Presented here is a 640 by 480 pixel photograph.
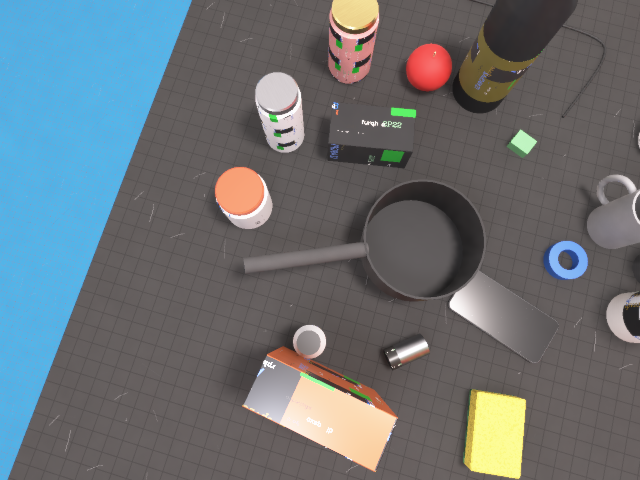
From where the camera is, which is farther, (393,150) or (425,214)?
(425,214)

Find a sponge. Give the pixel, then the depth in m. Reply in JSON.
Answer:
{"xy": [494, 433], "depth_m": 0.658}

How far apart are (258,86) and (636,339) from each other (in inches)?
25.53

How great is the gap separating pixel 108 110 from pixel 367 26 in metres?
1.129

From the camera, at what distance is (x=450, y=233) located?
74.5 cm

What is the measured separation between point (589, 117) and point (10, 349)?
155.6cm

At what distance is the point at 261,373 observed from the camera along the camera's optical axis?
1.626 ft

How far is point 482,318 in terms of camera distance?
0.716m

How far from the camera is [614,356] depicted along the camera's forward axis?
2.340 feet

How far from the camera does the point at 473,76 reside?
2.319 ft

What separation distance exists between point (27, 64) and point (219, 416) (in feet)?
4.665

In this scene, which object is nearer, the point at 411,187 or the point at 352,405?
the point at 352,405

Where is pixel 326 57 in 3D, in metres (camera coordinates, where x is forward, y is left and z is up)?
(0.806, -0.011, 0.313)

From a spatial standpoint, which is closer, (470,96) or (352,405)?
(352,405)

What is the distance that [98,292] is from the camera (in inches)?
28.87

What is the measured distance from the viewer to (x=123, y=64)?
1.525 metres

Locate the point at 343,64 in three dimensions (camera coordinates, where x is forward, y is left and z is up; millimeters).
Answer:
(737, -37, 276)

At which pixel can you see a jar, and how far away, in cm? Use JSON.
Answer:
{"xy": [352, 38], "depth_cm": 66.8}

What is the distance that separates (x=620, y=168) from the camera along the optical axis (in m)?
0.768
